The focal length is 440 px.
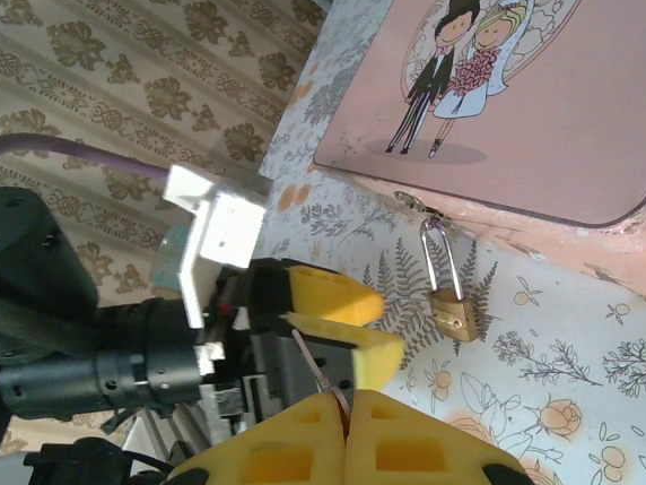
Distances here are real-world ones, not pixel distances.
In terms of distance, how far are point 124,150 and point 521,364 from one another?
0.638m

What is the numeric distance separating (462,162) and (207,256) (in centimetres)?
12.3

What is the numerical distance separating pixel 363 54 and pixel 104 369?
0.470 metres

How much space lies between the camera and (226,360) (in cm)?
20.6

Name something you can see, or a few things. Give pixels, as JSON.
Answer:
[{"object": "key", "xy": [316, 371]}]

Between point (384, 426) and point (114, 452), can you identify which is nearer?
point (384, 426)

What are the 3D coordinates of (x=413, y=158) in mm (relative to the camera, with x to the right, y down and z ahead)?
(47, -43, 228)

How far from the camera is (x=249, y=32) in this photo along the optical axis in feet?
2.478

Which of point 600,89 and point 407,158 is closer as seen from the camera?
point 600,89

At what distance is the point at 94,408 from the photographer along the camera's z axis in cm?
22.8

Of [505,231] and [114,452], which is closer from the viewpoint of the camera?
[505,231]

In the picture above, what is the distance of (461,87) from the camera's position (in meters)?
0.220

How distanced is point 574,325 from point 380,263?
0.165 m

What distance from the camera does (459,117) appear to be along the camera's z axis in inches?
8.34

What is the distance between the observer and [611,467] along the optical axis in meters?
0.176

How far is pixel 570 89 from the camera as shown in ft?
0.538

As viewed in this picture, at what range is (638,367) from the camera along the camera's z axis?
18.2cm

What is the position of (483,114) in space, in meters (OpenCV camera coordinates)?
(0.073, -0.058, 0.198)
